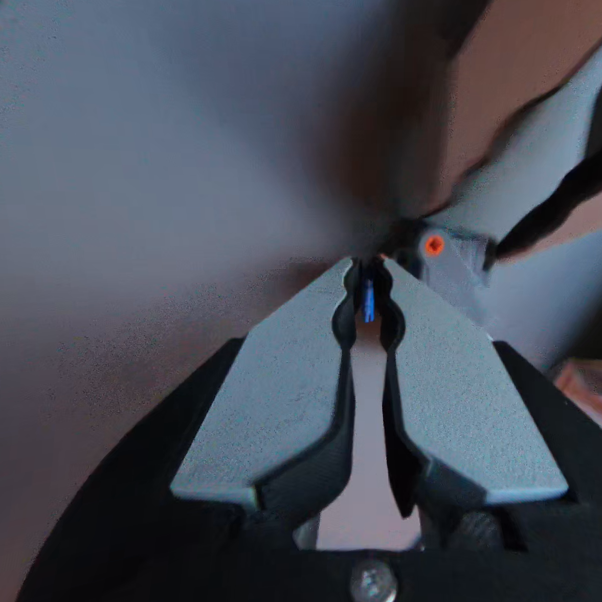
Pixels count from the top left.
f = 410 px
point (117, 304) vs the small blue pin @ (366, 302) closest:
the small blue pin @ (366, 302)
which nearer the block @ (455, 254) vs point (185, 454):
point (185, 454)
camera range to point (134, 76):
146mm
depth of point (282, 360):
92mm
